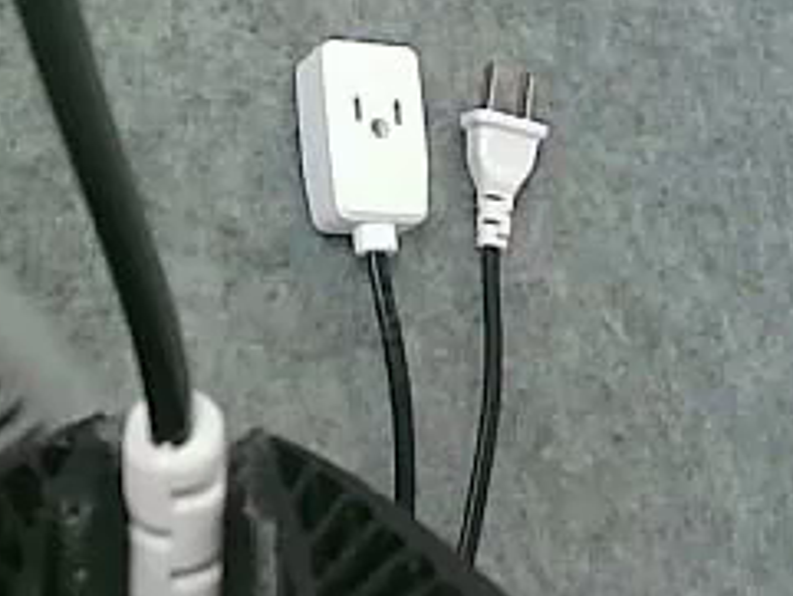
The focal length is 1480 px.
### The plug @ (363, 90): how wide?
around 34 mm

### length the plug @ (363, 90) please
around 56 mm

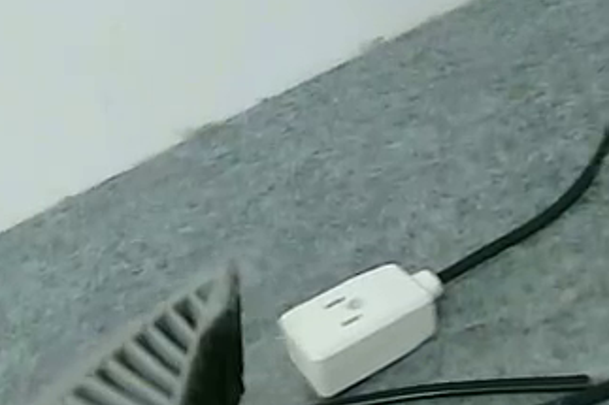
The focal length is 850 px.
### The white plug @ (370, 319): how wide?
around 33 mm

### length the white plug @ (370, 319) please
around 59 mm

